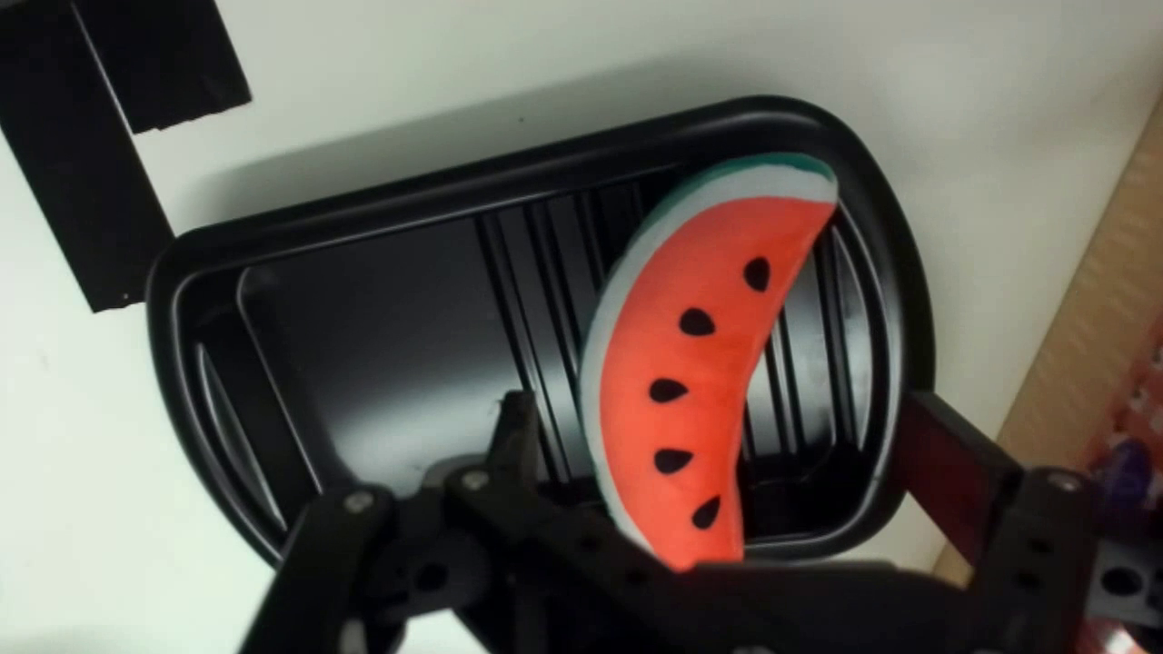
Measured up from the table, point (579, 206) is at 0.0 cm.
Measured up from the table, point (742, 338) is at 4.8 cm.
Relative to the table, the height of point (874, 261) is 2.9 cm.
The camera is 21.8 cm above the table.
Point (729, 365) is 4.9 cm above the table.
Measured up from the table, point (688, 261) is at 5.2 cm.
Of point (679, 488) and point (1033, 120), point (679, 488) is higher.
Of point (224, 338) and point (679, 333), point (224, 338) is lower.
